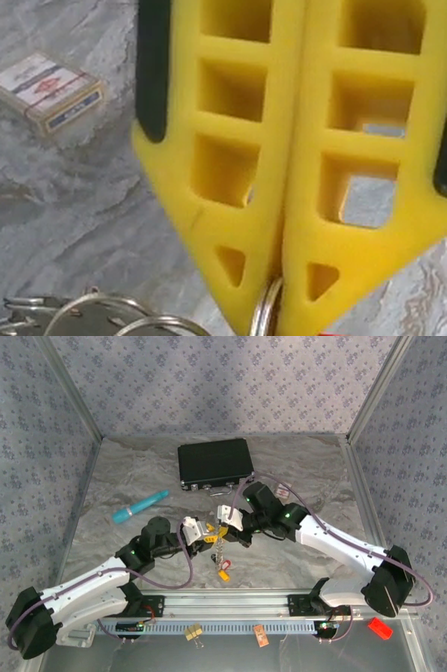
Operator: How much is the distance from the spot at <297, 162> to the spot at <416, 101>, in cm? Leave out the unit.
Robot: 1.8
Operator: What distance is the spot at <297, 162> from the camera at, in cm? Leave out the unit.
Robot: 8.4
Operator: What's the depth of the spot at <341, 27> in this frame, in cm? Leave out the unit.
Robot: 7.9
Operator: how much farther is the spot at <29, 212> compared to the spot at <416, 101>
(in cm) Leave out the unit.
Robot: 30.6
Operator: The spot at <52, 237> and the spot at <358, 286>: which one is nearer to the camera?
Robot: spot at <358, 286>
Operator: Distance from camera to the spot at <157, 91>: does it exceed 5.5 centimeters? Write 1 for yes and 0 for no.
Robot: 1
